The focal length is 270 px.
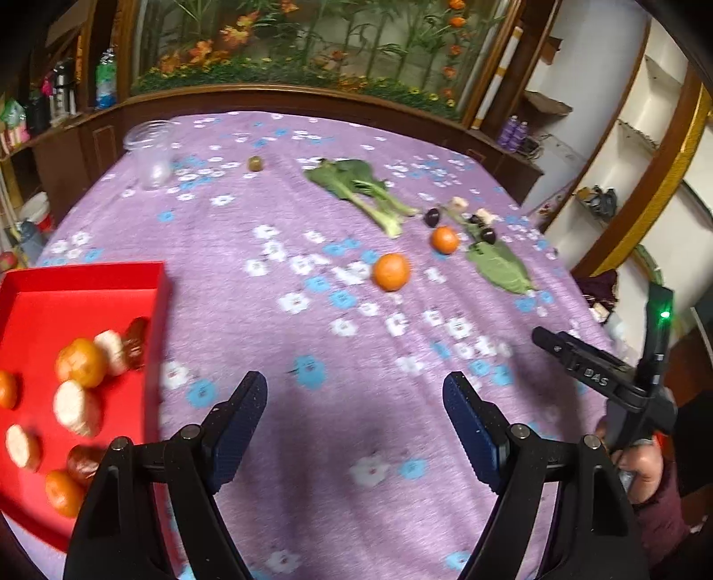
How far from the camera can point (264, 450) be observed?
0.155 metres

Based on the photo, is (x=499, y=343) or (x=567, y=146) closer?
(x=499, y=343)

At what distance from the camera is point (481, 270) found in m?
0.339

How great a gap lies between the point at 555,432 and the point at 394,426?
7.64 inches

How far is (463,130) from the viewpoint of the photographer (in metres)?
1.207

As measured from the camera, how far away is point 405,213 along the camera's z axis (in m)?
0.367

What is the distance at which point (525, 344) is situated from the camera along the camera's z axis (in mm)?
278

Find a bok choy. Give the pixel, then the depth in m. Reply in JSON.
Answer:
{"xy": [366, 192], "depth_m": 0.373}

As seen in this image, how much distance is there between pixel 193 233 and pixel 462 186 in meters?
0.518

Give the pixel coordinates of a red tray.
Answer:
(89, 277)

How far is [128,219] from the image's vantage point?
0.243 m

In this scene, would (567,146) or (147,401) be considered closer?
(147,401)

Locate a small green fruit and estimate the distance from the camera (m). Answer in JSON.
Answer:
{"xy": [255, 163], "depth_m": 0.347}

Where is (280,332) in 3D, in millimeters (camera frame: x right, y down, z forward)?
(-61, 26, 214)

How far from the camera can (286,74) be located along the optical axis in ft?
2.981

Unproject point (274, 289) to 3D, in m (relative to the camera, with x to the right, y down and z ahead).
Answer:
(-0.073, -0.010, 0.239)

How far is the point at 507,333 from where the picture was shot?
28.0 centimetres

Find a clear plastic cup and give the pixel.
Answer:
[149,154]

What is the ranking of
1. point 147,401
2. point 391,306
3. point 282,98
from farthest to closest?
point 282,98, point 391,306, point 147,401

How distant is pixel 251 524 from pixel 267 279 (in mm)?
203

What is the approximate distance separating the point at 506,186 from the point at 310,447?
1.744 m
